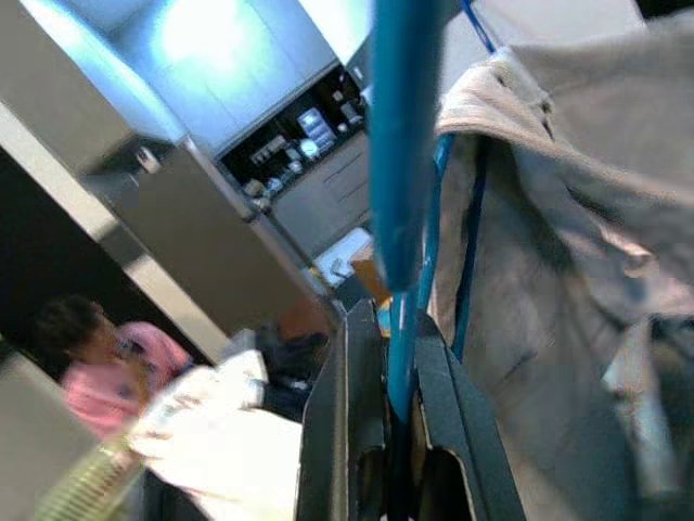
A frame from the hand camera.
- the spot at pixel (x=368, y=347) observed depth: 80 mm.
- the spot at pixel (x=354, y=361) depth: 76 mm.
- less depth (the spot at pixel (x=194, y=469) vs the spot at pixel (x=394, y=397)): The spot at pixel (x=394, y=397).
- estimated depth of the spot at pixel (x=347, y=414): 67 mm.
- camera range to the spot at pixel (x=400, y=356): 69 mm.
